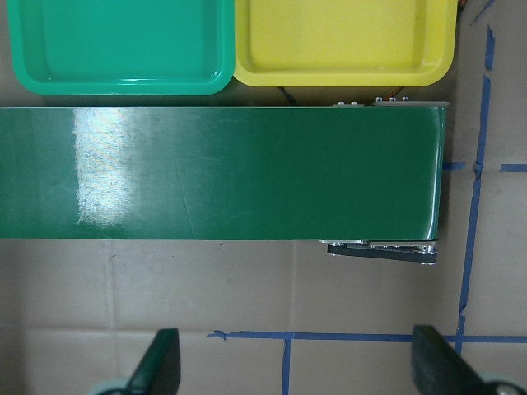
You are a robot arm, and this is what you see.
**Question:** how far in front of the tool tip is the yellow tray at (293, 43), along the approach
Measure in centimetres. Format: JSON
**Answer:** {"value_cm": 32.4}

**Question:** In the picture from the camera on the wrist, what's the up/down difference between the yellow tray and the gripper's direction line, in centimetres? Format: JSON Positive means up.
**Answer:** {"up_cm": 21.7}

